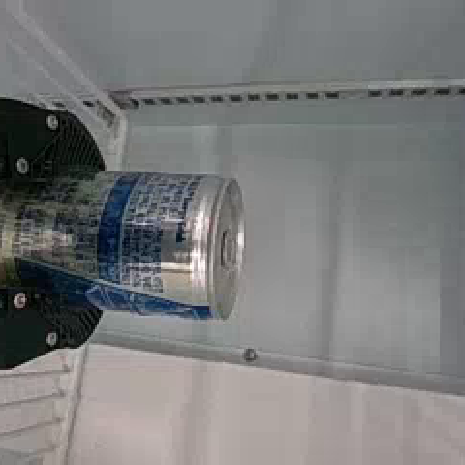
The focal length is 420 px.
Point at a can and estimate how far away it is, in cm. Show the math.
Location: (123, 239)
Opposite edges: (61, 293), (67, 176)
Apparent size = sqrt((67 - 61)^2 + (293 - 176)^2) = 117 px
Actual size: about 4.7 cm
Depth = focal length * actual size / apparent size = 420 * 4.7 / 117 = 16.9 cm
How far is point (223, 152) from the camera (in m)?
0.342
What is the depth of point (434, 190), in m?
0.296
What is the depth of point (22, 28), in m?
0.252
